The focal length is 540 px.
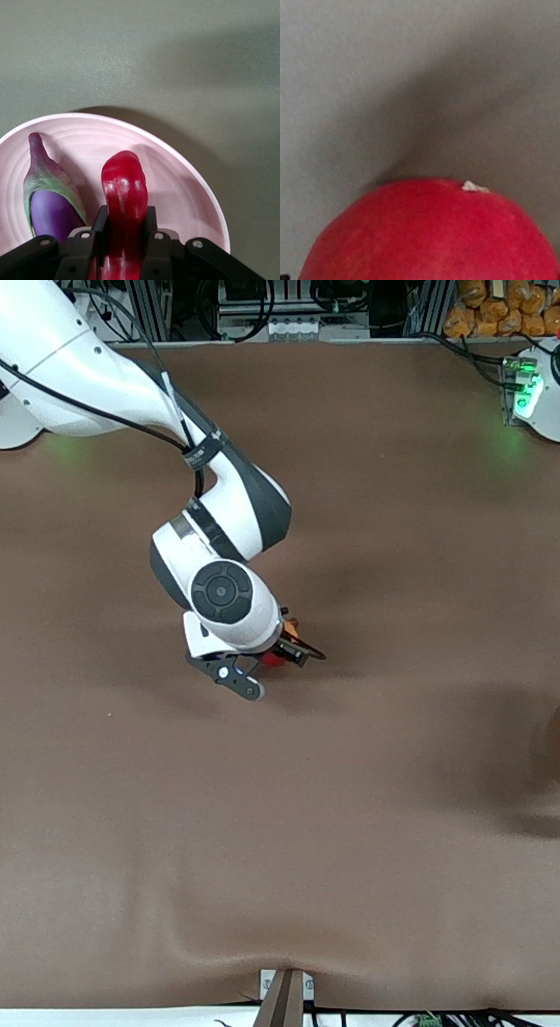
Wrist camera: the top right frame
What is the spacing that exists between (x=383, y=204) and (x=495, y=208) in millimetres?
30

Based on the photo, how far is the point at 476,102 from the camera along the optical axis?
15.8cm

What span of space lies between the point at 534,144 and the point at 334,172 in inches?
2.44

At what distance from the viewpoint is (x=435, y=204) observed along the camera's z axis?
0.140 meters

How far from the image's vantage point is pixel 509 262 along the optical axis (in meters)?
0.130

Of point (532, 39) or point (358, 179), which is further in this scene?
point (358, 179)

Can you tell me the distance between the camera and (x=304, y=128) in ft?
0.539

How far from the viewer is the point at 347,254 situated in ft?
0.434

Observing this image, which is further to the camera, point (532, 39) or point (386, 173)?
point (386, 173)

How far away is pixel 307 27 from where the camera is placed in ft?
0.498

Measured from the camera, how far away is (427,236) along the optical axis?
131 millimetres

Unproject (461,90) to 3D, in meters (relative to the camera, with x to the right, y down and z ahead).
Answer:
(0.012, -0.015, 0.157)

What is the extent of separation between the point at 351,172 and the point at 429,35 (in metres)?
0.050

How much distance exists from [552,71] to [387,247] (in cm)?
6.9

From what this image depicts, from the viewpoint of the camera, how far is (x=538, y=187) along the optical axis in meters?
0.169

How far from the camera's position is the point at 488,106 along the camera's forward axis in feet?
0.519

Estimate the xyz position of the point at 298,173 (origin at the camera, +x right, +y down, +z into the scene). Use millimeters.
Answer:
(-37, 10, 171)

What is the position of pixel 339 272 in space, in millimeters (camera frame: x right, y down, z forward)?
(-19, 31, 130)

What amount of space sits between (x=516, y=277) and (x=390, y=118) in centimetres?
6.0
